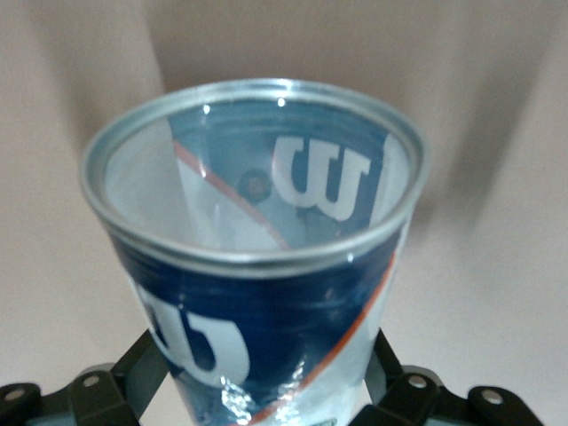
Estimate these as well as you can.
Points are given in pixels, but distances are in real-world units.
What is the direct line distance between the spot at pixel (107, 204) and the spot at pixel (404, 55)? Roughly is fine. 11cm
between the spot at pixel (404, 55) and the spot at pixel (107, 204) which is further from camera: The spot at pixel (107, 204)
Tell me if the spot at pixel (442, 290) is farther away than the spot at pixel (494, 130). Yes
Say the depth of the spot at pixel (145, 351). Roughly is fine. 13cm
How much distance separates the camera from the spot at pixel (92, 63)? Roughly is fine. 11cm
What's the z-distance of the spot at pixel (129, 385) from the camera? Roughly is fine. 11cm
